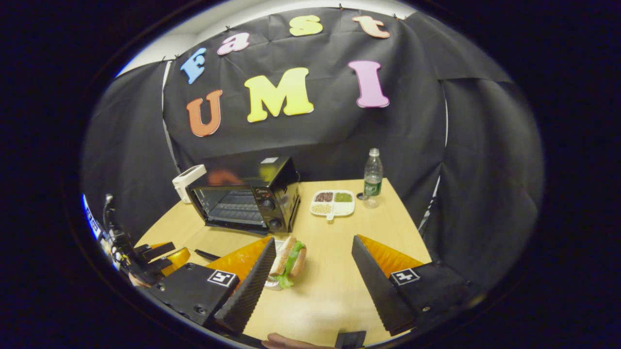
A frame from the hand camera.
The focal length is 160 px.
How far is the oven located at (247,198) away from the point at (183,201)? I'd say 530 mm.
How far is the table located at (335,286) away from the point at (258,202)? I'd say 300 mm.
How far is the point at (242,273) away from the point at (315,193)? I'd say 603 mm.
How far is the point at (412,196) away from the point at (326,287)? I'd say 791 mm.
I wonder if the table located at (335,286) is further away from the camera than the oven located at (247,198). no
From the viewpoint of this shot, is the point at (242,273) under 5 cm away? no
